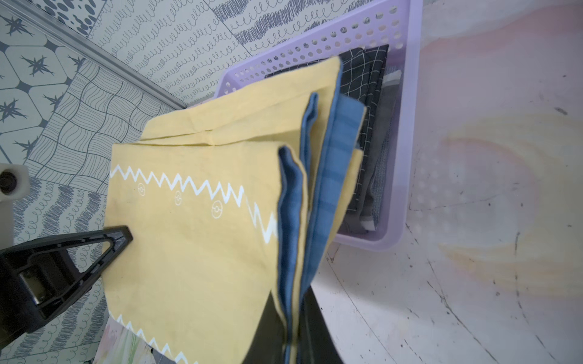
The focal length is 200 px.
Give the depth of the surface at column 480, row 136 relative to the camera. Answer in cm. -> ~20.9 centimeters.
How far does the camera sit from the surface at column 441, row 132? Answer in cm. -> ~23.0 centimeters.
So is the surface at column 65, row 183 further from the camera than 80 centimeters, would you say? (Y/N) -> N.
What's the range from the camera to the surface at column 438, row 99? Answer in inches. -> ~9.6 inches.
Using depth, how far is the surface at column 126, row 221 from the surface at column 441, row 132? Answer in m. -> ~0.365 meters.
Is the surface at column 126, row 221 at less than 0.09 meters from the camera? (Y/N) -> N.
